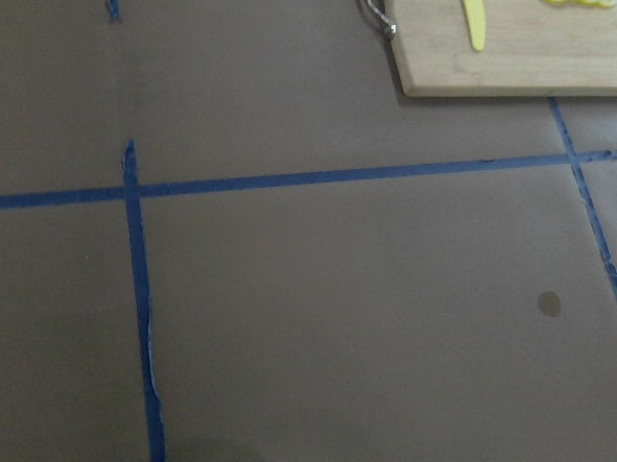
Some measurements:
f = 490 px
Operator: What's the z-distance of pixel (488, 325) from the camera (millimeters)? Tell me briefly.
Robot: 390 mm from the camera.
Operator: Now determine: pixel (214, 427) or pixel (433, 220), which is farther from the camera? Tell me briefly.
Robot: My answer is pixel (433, 220).
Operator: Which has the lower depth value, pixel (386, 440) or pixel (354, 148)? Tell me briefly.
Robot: Pixel (386, 440), I think.
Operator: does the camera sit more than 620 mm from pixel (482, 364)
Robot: no
